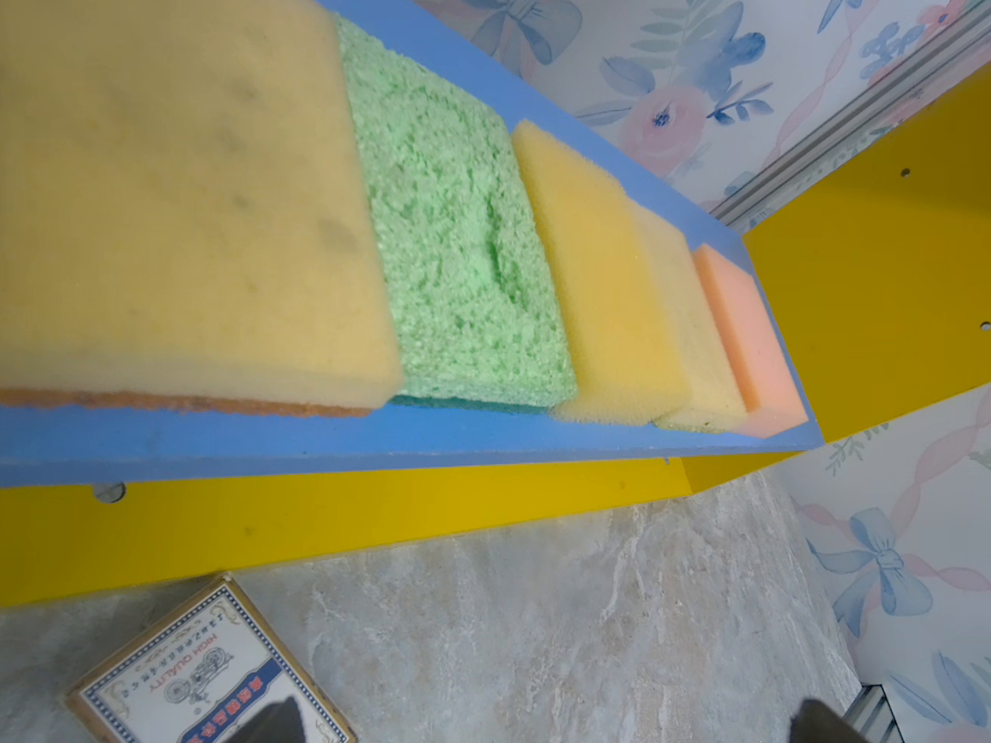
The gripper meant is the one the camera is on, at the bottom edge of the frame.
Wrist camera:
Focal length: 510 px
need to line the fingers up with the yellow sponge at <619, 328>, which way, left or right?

Right.

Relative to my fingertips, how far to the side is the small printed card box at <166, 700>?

Left by 13.4 centimetres.

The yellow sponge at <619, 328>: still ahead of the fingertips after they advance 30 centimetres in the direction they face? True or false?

False.

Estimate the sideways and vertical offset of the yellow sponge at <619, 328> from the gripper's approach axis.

Right by 3.1 centimetres; up by 3.5 centimetres.

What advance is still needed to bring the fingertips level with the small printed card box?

6.3 centimetres.

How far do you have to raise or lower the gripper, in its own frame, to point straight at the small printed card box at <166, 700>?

Down by 7.2 centimetres.

